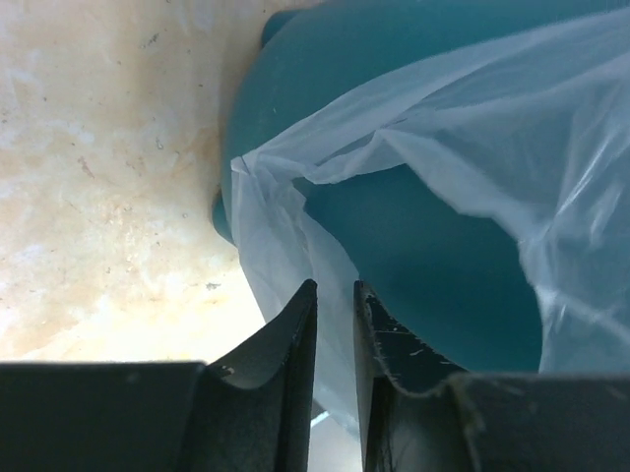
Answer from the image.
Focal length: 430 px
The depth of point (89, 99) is 203 millimeters.
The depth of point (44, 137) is 196 millimeters.
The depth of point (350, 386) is 145 millimeters.
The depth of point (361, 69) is 155 millimeters.
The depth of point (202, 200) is 267 millimeters.
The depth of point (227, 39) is 240 millimeters.
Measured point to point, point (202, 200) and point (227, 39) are 94 millimeters apart.
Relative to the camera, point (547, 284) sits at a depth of 117 millimeters.
